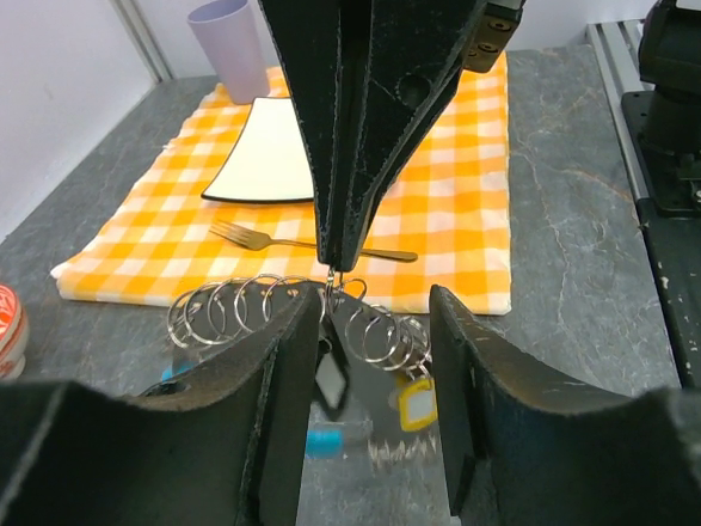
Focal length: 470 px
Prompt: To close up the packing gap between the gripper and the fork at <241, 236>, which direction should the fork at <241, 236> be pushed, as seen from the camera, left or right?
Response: right

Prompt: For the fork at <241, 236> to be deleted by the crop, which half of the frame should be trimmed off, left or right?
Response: left

